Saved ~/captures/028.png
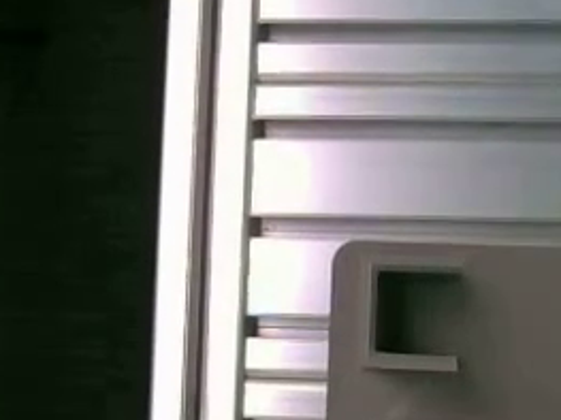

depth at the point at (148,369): 45.6 inches.
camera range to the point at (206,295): 13.3 inches.
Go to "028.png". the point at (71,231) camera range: 47.4 inches.
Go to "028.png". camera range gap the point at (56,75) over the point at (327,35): 35.3 inches.
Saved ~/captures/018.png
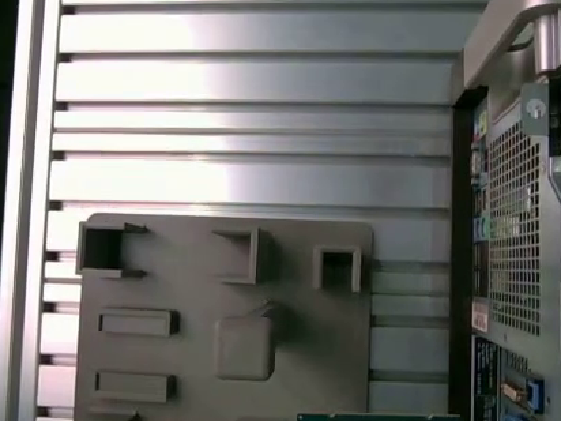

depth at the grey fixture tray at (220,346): 10.1 inches.
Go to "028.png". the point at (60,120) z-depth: 48.5 inches.
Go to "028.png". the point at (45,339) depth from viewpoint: 46.7 inches.
